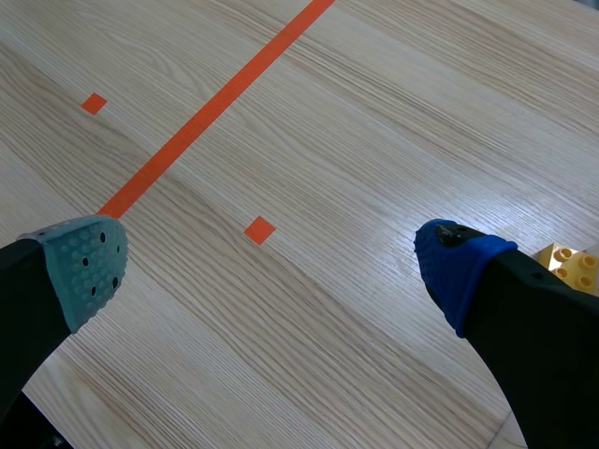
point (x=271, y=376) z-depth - 274 mm
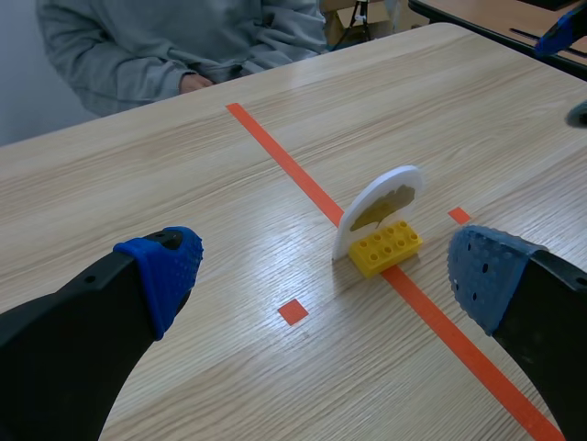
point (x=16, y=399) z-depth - 59 mm
